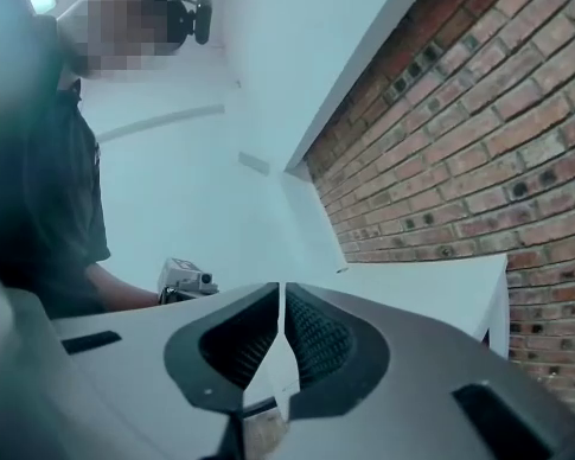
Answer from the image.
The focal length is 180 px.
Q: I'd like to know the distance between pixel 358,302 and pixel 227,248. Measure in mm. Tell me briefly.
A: Around 1082 millimeters.
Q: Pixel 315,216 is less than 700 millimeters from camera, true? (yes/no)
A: no
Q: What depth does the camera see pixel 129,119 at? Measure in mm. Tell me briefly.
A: 978 millimeters.
